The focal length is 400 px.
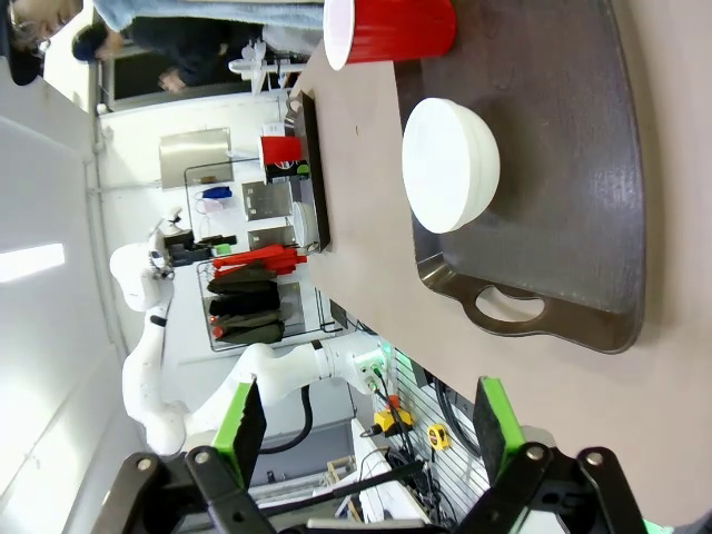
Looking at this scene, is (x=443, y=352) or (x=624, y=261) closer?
(x=624, y=261)

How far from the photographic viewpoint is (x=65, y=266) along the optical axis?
2746 millimetres

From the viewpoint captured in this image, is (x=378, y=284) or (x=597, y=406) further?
(x=378, y=284)

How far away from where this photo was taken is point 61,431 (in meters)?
2.285

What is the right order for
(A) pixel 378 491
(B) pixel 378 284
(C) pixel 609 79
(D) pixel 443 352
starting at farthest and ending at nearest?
(A) pixel 378 491, (B) pixel 378 284, (D) pixel 443 352, (C) pixel 609 79

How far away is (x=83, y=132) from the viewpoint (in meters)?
3.079

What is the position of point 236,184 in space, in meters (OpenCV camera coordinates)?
(-1.316, -0.966, 4.037)

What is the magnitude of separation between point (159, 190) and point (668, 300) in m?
4.346

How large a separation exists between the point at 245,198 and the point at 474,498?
3.843 m

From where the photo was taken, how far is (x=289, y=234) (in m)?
4.311

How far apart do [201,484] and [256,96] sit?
453.9 centimetres

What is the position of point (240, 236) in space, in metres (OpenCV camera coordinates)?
(-1.272, -0.417, 4.114)

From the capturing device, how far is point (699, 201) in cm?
15.9

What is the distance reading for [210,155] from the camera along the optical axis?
3909 mm

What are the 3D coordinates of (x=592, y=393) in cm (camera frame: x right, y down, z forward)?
(17.2, 8.8, 25.9)

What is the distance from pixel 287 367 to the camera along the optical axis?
1.019 metres

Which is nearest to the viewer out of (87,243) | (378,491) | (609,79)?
(609,79)

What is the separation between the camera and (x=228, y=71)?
12.683 feet

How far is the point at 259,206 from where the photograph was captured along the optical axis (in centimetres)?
414.0

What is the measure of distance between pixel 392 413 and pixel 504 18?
0.937 meters

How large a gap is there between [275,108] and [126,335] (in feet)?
9.664

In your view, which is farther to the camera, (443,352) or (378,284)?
(378,284)

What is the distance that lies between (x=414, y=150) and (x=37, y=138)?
10.884ft
